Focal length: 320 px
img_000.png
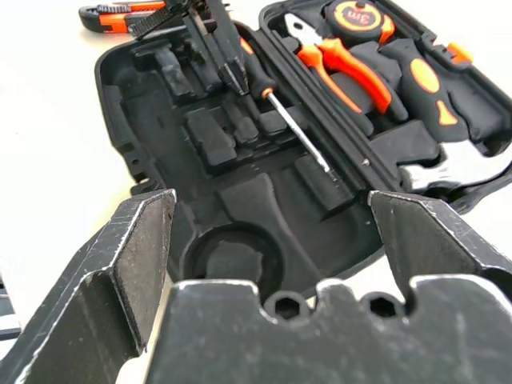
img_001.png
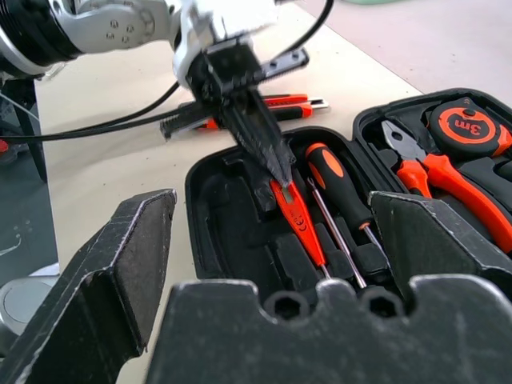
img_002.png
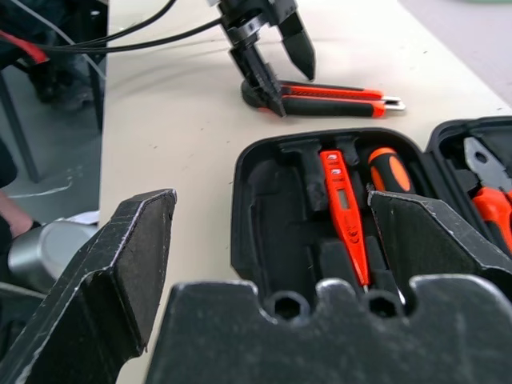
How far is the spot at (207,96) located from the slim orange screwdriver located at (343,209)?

They're about 190 mm apart.

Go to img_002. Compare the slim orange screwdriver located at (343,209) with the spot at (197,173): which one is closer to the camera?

That would be the slim orange screwdriver located at (343,209).

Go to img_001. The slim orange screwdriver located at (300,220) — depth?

231 mm.

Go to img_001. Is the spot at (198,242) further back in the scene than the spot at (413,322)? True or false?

true

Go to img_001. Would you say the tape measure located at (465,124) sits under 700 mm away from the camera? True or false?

true

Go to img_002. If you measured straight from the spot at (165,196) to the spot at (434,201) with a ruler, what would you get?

72 mm or so.

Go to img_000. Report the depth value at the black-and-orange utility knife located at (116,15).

It's about 310 mm away.

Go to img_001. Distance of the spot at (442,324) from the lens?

Close to 46 mm.

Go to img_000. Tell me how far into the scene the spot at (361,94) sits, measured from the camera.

Estimated at 261 mm.

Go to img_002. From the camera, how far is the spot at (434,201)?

Close to 75 mm.

